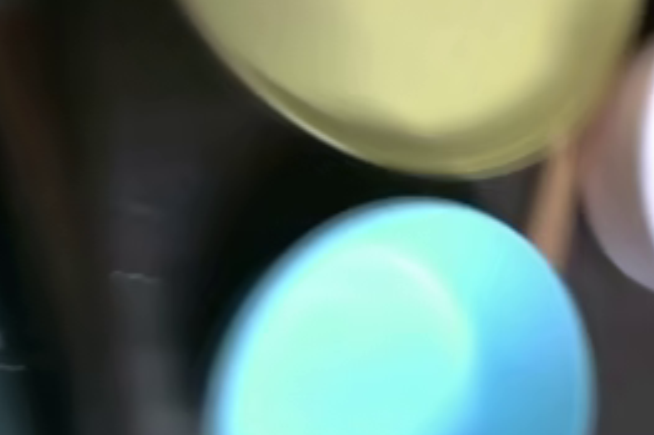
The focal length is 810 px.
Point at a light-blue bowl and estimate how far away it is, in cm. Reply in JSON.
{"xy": [404, 369], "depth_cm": 27.4}
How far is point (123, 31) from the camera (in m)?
0.226
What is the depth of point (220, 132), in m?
0.242
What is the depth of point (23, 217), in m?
0.212
